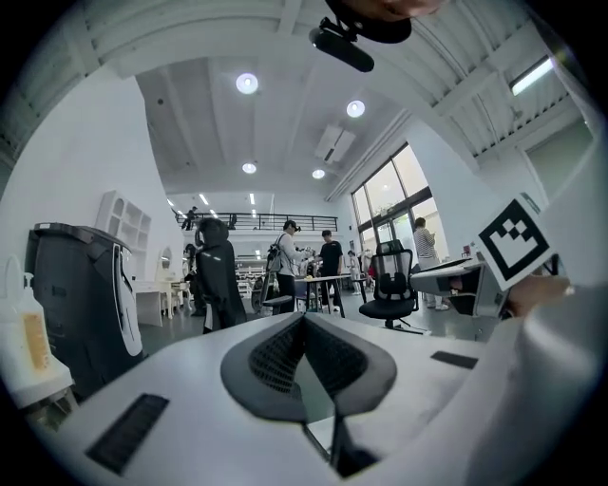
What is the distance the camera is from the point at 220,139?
4.385 meters

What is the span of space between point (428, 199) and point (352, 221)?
3390mm

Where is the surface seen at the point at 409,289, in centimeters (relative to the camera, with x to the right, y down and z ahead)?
(117.5, 51.6, 133.5)

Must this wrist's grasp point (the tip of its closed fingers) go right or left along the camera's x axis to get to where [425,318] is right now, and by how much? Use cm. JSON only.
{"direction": "right", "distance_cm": 180.7}

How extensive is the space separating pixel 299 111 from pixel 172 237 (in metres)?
5.304

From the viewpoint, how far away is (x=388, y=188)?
4.667 m

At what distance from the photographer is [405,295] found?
4.510 ft

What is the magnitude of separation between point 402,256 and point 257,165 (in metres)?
6.781

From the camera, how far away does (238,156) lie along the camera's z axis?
17.751 feet

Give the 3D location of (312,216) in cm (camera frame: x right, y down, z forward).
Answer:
(41.8, -129.4, 709.7)

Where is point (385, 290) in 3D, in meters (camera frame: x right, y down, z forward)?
(0.978, 0.582, 1.540)

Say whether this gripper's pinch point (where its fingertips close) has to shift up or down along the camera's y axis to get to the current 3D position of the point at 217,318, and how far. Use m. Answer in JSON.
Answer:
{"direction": "down", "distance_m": 0.401}

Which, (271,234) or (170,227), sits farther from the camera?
(271,234)

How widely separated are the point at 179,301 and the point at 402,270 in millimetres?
4513

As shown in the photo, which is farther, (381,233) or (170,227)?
(381,233)

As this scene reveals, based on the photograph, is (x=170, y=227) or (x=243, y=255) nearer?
(x=170, y=227)

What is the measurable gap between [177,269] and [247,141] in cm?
520.0

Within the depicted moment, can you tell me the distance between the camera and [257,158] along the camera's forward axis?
223.16 inches

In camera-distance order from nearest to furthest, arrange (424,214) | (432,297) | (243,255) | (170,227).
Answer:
(432,297), (170,227), (424,214), (243,255)

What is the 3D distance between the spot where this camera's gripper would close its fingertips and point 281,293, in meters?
1.871

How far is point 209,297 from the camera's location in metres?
0.770

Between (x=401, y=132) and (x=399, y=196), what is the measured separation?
2.168 meters

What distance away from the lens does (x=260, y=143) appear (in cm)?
499.1

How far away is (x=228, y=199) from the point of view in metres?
6.476

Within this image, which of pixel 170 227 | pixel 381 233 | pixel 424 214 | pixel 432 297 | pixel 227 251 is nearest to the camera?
pixel 227 251

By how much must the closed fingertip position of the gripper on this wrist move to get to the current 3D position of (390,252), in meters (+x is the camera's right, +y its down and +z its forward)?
(1.060, 0.062, 1.488)

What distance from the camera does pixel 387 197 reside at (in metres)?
4.733
